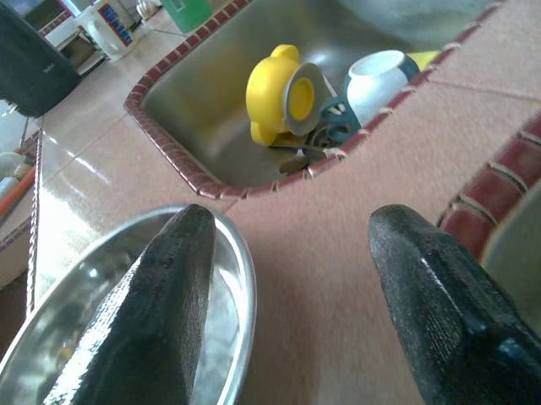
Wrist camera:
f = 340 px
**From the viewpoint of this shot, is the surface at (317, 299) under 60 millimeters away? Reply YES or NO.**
NO

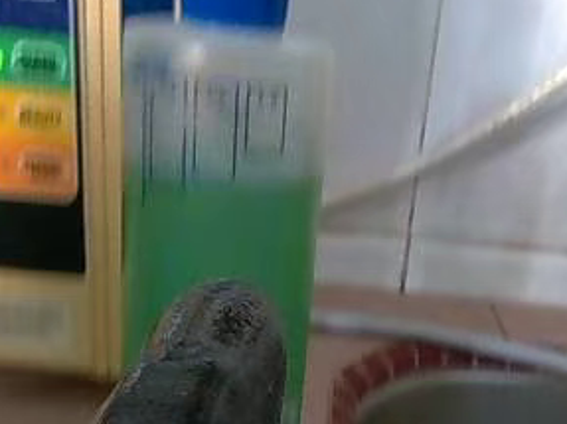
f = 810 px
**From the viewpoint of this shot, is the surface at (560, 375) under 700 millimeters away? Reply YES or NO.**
YES

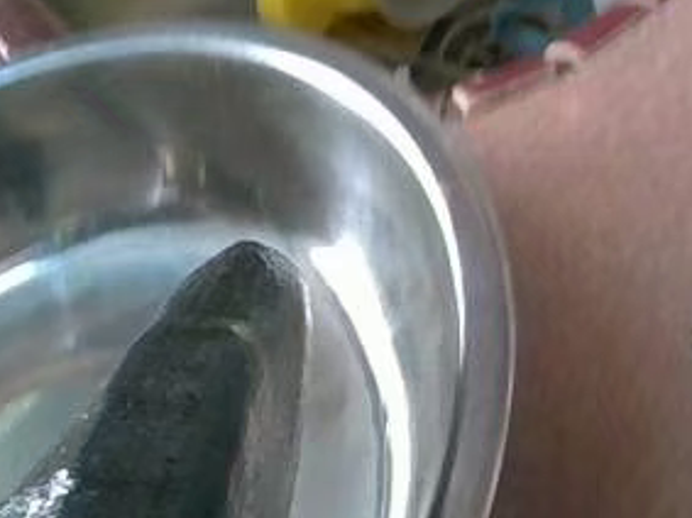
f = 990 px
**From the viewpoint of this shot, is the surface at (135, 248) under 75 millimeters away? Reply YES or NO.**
NO

